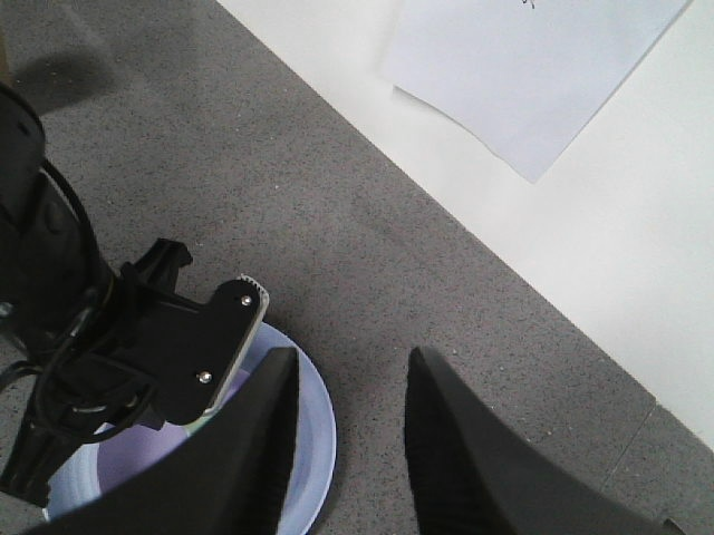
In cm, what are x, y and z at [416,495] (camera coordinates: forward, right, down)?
(10.8, 1.1, 4.7)

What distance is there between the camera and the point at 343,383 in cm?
52.3

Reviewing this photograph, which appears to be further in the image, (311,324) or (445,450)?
(311,324)

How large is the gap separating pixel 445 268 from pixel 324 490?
28.7 cm

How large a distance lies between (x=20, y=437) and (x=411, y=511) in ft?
1.044

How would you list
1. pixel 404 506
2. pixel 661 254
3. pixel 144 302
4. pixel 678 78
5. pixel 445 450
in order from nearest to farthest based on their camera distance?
1. pixel 445 450
2. pixel 144 302
3. pixel 678 78
4. pixel 404 506
5. pixel 661 254

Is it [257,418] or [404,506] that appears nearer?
[257,418]

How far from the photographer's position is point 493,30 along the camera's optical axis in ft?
1.688

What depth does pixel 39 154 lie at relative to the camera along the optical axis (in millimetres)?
217

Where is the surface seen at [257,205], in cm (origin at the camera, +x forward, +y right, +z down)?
(62.0, -11.7, -5.2)

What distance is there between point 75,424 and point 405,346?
344 millimetres

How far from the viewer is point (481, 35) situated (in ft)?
1.719

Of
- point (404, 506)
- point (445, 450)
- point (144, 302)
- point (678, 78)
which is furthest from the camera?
point (404, 506)

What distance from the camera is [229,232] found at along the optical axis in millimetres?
590

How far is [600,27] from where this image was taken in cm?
45.5

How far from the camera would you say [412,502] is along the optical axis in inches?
18.83

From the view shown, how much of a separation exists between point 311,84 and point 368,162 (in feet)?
0.481

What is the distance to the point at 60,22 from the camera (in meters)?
0.712

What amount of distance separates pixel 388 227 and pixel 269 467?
56.9 centimetres

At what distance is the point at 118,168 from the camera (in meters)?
0.602

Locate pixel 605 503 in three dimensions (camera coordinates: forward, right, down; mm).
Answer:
(67, 29, 30)

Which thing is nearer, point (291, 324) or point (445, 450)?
point (445, 450)

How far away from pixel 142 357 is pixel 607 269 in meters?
0.464
